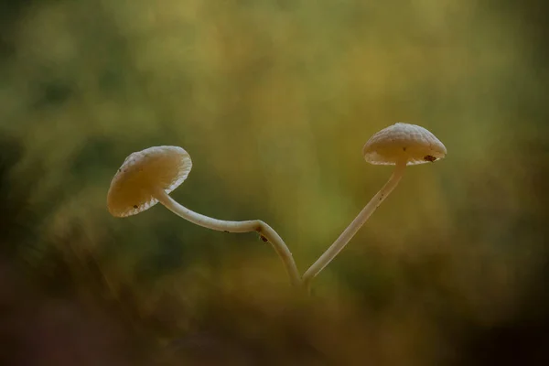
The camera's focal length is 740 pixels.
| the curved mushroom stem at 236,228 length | 2 centimeters |
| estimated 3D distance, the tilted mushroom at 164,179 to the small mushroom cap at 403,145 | 3 centimeters |
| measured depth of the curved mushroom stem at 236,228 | 9 centimeters |
